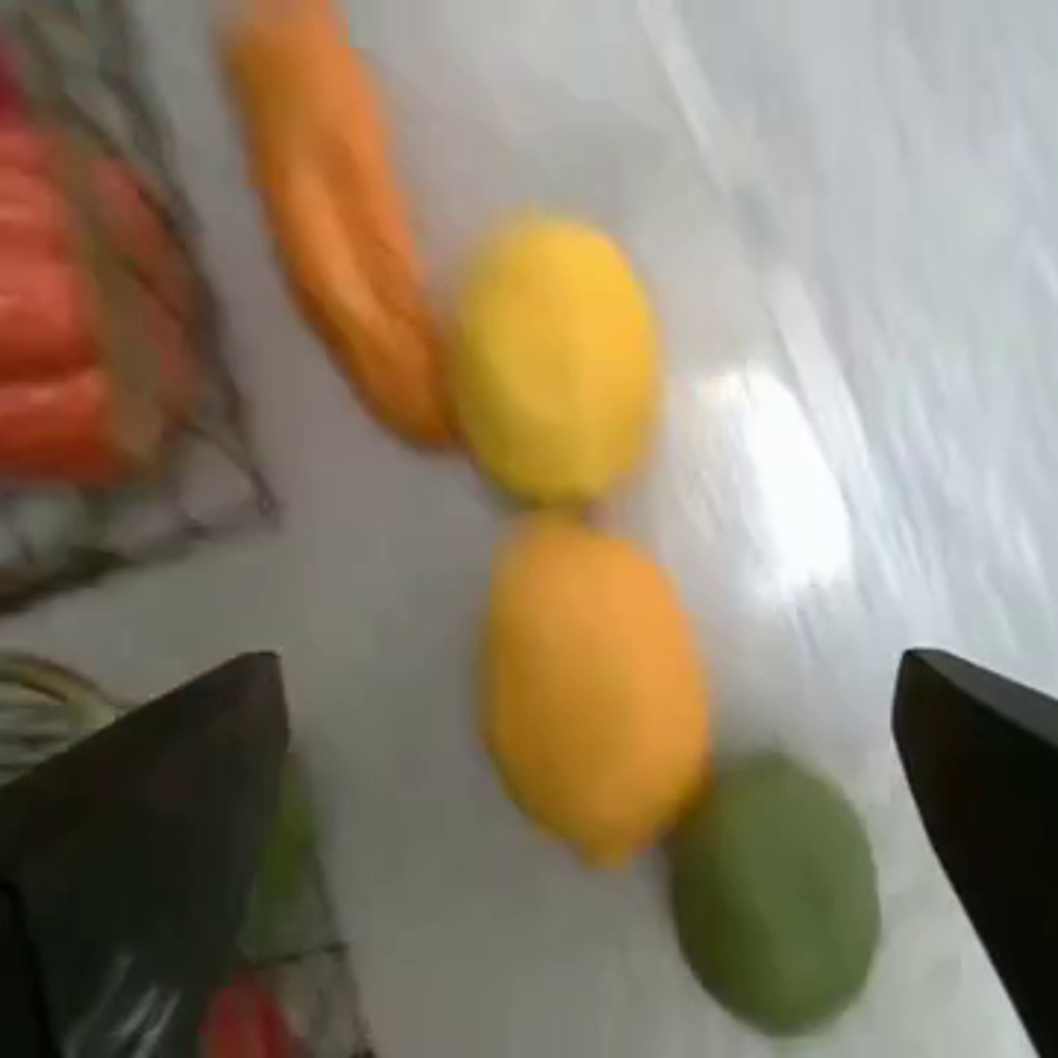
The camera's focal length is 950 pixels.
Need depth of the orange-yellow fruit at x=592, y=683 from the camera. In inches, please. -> It's roughly 8in from the lens.
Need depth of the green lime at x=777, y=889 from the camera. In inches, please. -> It's roughly 8in from the lens.
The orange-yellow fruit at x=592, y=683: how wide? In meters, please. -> The orange-yellow fruit at x=592, y=683: about 0.05m.
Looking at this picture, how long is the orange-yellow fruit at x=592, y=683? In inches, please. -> About 3in, I think.
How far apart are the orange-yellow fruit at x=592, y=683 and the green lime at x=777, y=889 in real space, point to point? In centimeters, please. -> I'd say 6cm.
